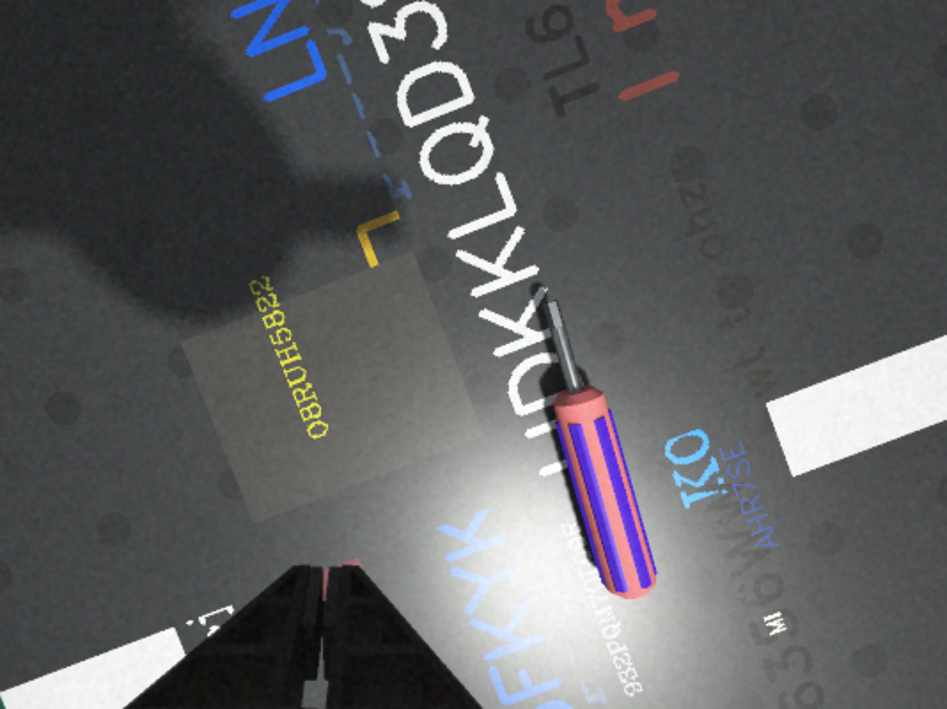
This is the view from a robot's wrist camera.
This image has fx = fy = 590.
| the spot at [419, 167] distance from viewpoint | 22.8 cm |
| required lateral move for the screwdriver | right |
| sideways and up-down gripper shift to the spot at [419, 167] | right by 2.6 cm, up by 7.5 cm |
